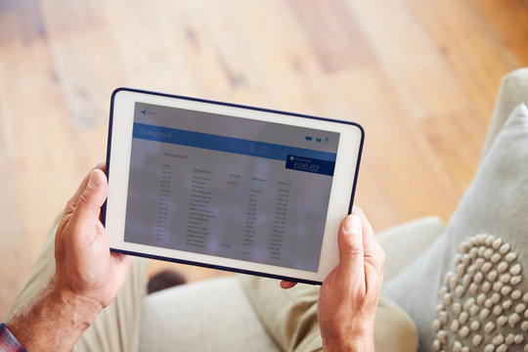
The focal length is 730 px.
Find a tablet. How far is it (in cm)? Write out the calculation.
Position in the image: (228, 184)
Endpoints: (107, 164), (351, 205)
Size in pixels = √((351 - 107)² + (205 - 164)²) = 247 px
Physical size ≈ 19.8 cm
Distance from the camera = focal length · physical size / size in pixels = 730 · 19.8 / 247 = 58.5 cm
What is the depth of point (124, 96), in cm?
57.6
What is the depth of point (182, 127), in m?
0.575
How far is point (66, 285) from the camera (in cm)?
59.7
